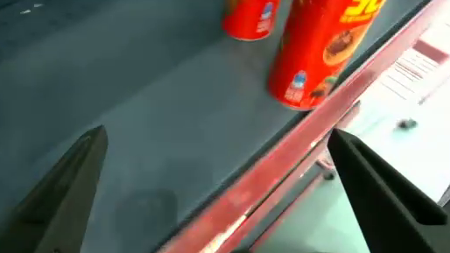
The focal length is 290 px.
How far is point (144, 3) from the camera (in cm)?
40.7
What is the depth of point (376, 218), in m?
0.097
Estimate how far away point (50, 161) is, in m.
0.279
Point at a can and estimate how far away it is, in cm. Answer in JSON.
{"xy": [333, 12], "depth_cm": 21.3}
